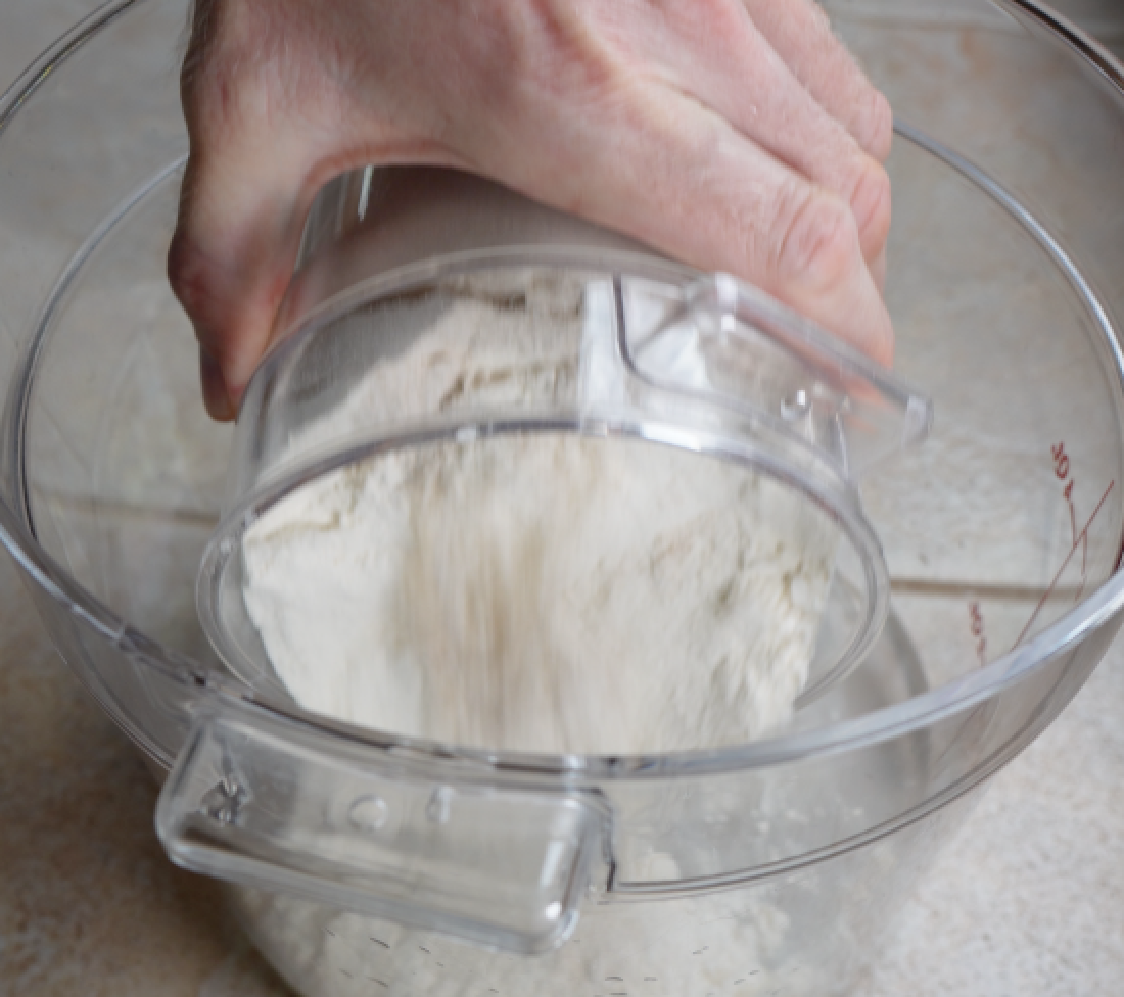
Query: Depth reading at the plastic container handle at [381, 834]? Roughly is fine.
Result: 29 cm.
Query: From this vantage point, how far off is the clear plastic container at [591, 401]? Roughly is fine.
Result: 32 cm.
Query: Which object has the greater depth, the spot at pixel [732, 648] or the spot at pixel [148, 129]?
Result: The spot at pixel [148, 129].
